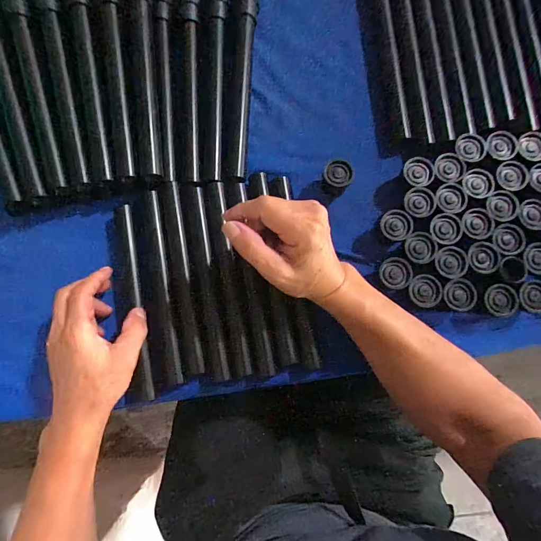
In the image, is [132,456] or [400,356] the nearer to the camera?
[400,356]

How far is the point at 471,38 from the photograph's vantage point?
1.391ft

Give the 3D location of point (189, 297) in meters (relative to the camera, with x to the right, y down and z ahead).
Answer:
(-0.090, 0.030, 0.387)

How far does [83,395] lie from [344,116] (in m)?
0.420

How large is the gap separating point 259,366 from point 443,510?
1.003 feet

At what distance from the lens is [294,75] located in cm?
44.3

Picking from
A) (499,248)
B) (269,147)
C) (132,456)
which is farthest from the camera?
(132,456)

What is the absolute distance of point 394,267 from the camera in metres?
0.379

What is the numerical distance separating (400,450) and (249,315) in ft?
0.896

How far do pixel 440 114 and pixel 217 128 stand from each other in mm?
266

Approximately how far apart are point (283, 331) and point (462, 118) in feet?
1.062

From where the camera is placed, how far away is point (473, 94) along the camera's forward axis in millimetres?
413

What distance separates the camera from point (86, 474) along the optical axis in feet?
1.029

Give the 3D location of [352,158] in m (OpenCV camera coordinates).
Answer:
(0.100, -0.136, 0.420)

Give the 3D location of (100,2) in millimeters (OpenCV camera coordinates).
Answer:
(-197, -310, 400)

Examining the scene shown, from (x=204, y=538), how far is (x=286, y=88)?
1.813 feet

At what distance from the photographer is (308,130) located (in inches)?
17.00

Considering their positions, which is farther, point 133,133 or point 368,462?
point 368,462

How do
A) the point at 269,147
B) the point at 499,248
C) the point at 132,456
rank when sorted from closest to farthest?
the point at 499,248 → the point at 269,147 → the point at 132,456

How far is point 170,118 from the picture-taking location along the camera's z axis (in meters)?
0.416

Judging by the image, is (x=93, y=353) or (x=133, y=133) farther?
(x=133, y=133)

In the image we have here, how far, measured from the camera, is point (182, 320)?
1.258ft

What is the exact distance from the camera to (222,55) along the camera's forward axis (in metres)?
0.427
